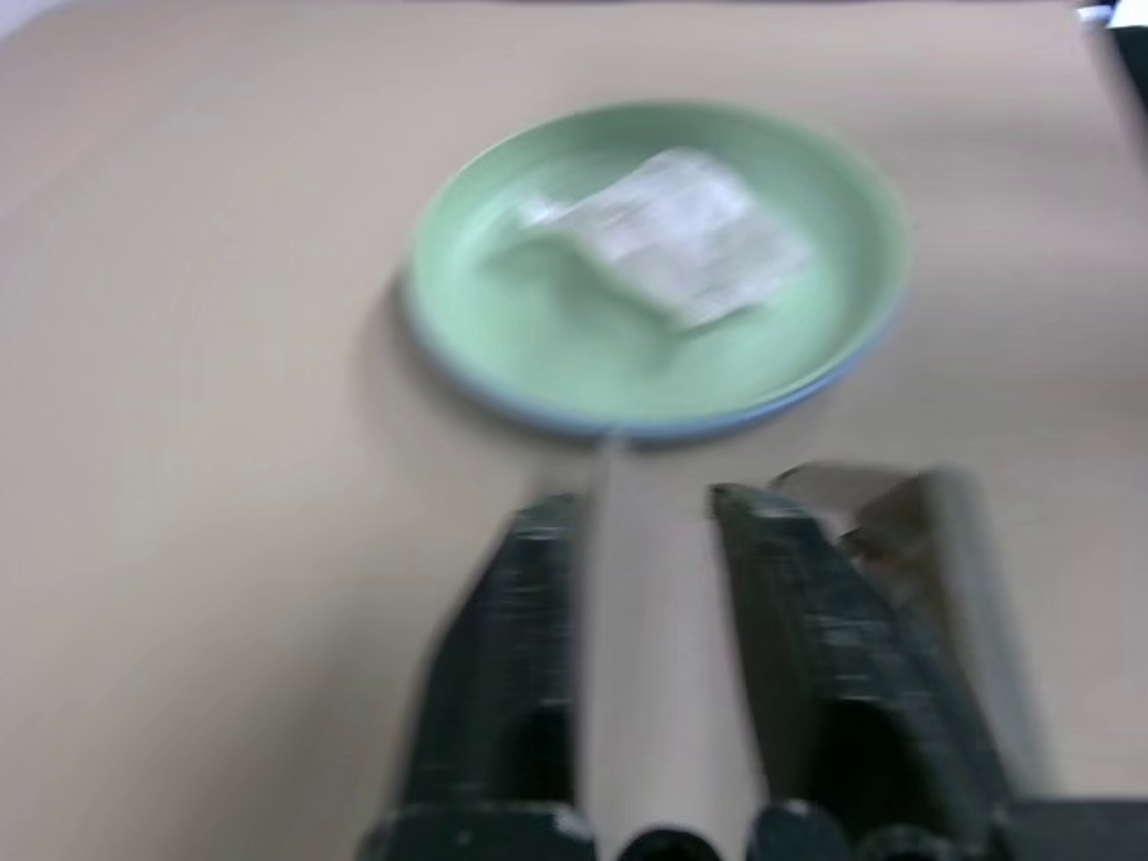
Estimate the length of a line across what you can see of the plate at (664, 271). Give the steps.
Actual span ≈ 17.8 cm
Opposite edges: (409, 271), (903, 271)
Span in the image = 903 − 409 = 494 px
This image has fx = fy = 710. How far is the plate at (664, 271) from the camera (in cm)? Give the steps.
Distance = focal length × actual span ÷ span in the image = 710 × 17.8 ÷ 494 = 25.6 cm
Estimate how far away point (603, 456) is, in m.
0.23
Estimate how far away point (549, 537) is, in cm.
8.2
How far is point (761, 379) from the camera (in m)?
0.24
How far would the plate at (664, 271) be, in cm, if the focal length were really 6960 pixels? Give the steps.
Distance = focal length × actual span ÷ span in the image = 6960 × 17.8 ÷ 494 = 250.8 cm
